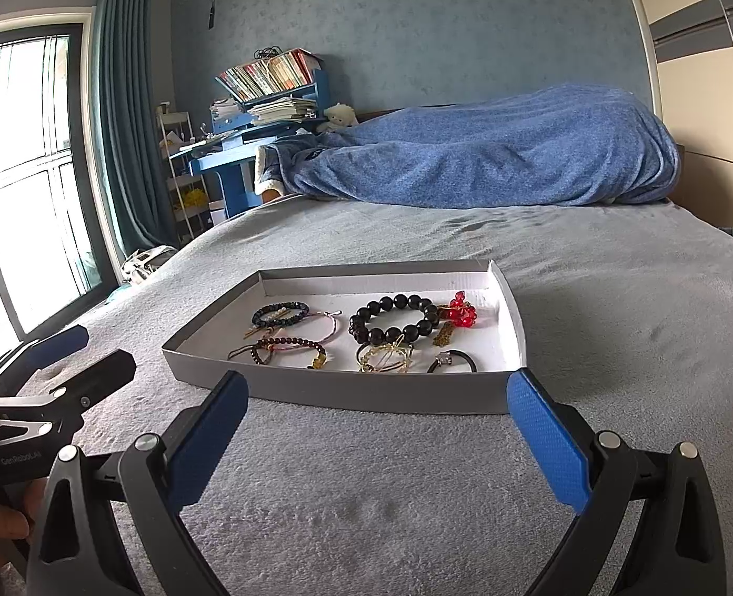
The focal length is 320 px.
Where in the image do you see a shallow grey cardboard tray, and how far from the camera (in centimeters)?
(379, 399), 20.3 centimeters

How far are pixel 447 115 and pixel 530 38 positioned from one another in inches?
35.23

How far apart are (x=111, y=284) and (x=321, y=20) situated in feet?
6.961

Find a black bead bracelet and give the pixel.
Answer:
(394, 320)

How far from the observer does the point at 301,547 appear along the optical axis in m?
0.125

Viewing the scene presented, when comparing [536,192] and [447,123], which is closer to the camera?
[536,192]

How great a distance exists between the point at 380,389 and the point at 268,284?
0.262 meters

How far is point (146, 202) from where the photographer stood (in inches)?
64.57

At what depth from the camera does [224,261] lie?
58.8 centimetres

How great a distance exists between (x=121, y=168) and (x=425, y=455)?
2.110 metres

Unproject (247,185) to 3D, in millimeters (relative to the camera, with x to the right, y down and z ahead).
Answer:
(-796, -743, 1963)

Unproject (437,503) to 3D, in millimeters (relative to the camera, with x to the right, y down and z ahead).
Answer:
(36, 109, 143)

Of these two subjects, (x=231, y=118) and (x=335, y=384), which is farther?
(x=231, y=118)

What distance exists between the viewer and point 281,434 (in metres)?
0.201

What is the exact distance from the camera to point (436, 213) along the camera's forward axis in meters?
0.788

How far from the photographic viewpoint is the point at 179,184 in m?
1.868

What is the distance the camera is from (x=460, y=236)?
1.747 feet

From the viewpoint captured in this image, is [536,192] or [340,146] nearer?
[536,192]

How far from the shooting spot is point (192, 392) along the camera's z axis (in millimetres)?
250

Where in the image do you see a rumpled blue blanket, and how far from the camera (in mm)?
(484, 150), 817 mm

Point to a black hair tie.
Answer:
[452,362]
